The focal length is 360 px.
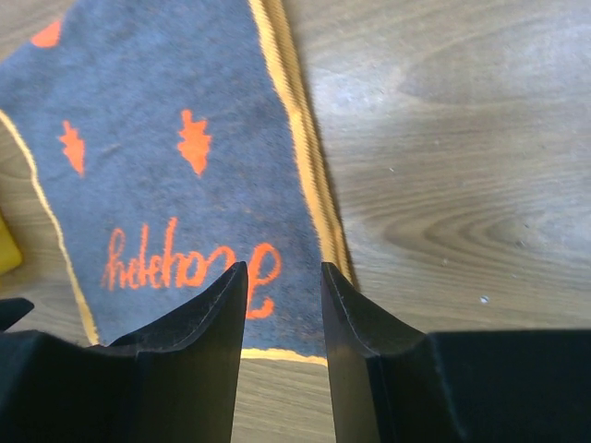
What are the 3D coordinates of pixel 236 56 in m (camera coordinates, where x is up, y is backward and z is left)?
(0.089, -0.192, 0.033)

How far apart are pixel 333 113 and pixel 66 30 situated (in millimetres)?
194

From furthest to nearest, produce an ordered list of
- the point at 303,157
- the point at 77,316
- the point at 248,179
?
the point at 77,316 → the point at 248,179 → the point at 303,157

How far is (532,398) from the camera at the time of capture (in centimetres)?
3.0

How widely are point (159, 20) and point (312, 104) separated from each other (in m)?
0.11

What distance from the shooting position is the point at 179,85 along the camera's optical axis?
0.705 feet

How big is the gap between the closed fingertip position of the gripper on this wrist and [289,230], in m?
0.06

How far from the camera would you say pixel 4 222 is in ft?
1.16

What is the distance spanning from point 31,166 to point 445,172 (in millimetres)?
329

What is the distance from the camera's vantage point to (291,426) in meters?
0.25

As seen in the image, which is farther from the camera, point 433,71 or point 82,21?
point 82,21

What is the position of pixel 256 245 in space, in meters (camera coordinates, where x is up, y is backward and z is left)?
(-0.013, -0.217, 0.025)

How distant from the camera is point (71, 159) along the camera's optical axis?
11.06 inches

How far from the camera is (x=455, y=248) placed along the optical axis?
0.553 ft

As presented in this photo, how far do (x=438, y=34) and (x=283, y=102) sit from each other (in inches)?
3.00

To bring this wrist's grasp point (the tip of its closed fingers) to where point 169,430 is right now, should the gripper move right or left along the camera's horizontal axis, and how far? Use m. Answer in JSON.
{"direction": "left", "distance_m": 0.018}

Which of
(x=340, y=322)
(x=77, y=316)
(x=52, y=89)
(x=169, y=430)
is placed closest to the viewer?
(x=169, y=430)

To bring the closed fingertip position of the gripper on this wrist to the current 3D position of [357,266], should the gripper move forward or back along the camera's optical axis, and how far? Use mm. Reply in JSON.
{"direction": "forward", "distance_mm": 45}

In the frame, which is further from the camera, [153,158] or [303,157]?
[153,158]

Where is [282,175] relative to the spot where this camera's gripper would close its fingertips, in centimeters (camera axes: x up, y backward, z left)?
(4.6, -4.9, 0.3)

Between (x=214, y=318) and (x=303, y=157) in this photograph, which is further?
(x=303, y=157)

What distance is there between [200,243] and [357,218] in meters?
0.11

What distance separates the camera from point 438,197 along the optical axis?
16.6 cm

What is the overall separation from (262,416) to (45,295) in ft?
0.85

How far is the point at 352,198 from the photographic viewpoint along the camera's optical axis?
0.18m

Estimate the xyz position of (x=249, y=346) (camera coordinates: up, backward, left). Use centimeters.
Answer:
(-8.1, -23.7, 3.2)

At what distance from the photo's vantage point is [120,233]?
27.3 centimetres
